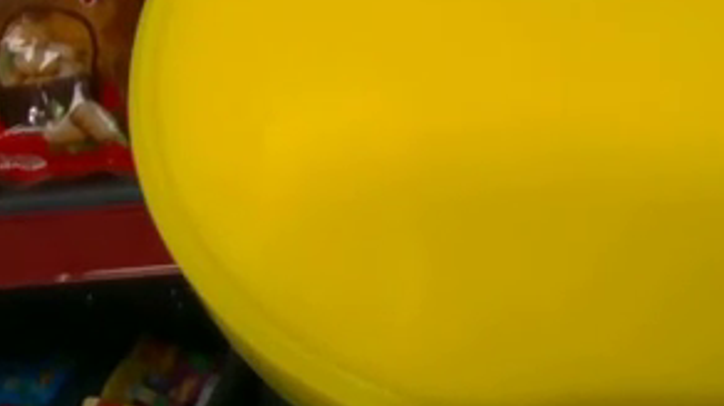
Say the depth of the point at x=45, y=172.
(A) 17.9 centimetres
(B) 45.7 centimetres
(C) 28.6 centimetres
(B)
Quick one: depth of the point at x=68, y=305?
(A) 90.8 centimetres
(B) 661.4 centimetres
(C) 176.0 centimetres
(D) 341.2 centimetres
(A)
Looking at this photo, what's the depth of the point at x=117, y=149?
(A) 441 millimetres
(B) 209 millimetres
(A)
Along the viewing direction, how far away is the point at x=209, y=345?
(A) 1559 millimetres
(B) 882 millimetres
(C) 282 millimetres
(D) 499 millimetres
(B)
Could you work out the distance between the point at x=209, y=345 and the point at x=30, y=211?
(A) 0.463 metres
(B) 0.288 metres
(A)
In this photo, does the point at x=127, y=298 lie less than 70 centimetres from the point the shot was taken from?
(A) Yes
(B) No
(B)
